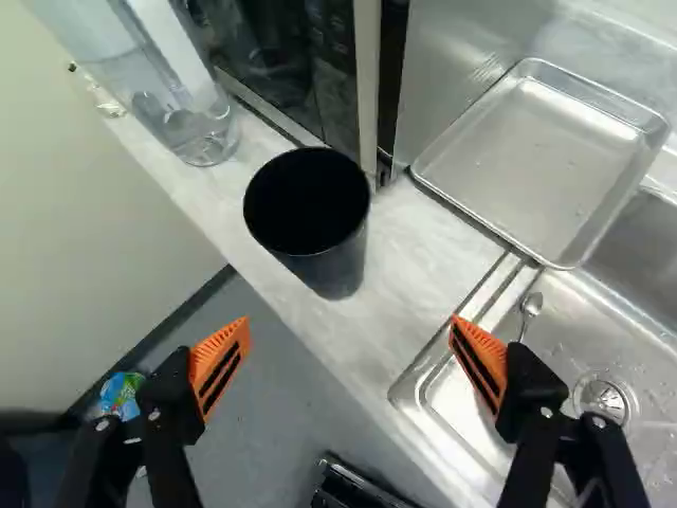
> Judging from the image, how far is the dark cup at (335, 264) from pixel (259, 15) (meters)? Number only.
0.250
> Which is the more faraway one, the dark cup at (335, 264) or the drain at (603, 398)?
drain
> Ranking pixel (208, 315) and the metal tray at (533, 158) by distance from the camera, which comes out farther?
pixel (208, 315)
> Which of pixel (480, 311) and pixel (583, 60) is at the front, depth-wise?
pixel (480, 311)
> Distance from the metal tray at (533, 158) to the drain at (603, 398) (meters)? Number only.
0.424
